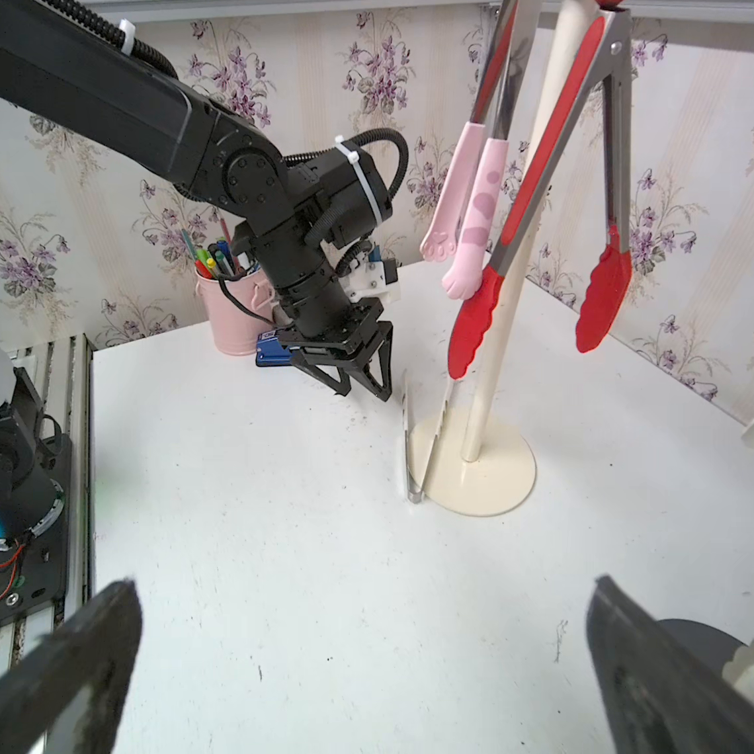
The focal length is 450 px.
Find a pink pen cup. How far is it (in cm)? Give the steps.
Position in the image: (233, 328)
Edge pixels: (233, 280), (241, 355)
Apparent span = √((241 - 233)² + (355 - 280)²) = 75 px
Actual span ≈ 10.5 cm
Distance = focal length · actual span / apparent span = 450 · 10.5 / 75 = 63.0 cm
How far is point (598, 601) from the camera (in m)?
0.089
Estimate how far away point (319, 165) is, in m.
0.371
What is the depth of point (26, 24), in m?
0.247
